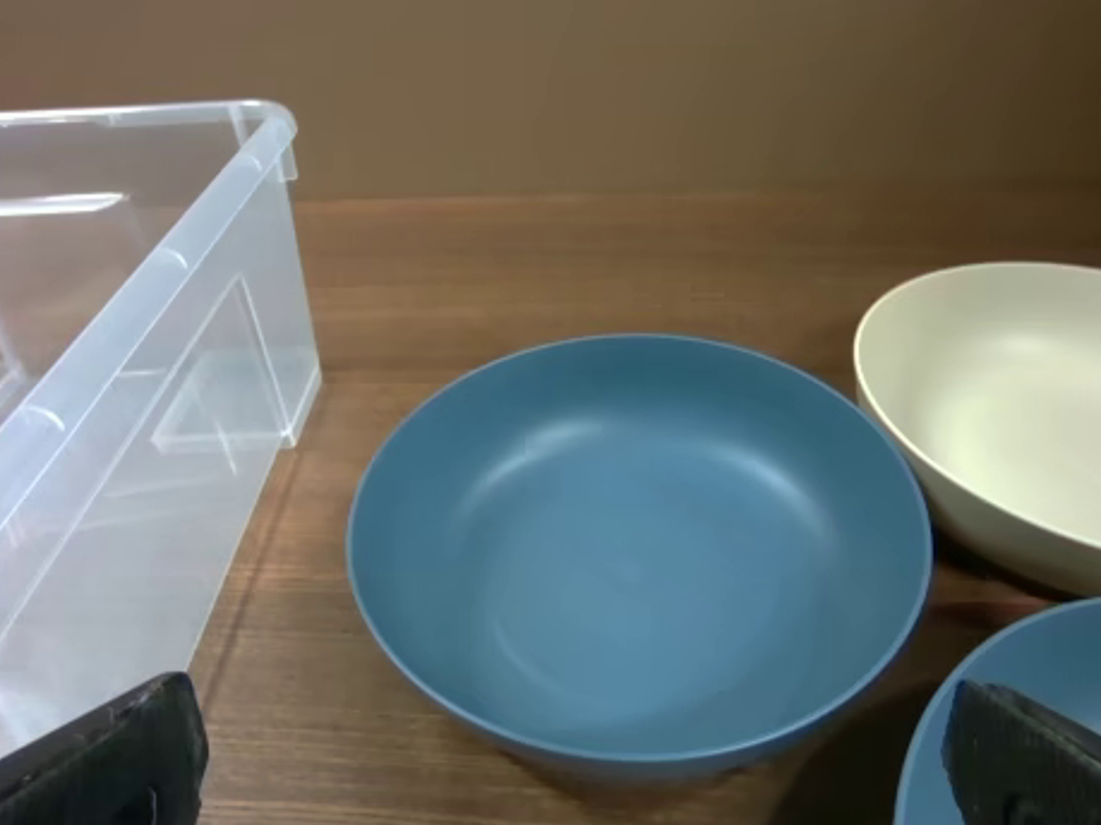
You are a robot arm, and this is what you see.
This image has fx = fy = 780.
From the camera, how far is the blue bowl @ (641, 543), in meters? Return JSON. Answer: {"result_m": 0.314}
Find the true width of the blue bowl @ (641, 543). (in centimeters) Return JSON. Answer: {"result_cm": 18.9}
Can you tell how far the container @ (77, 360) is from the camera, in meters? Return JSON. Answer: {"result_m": 0.201}
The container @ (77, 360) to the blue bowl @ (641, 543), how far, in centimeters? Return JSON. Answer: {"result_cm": 20.1}
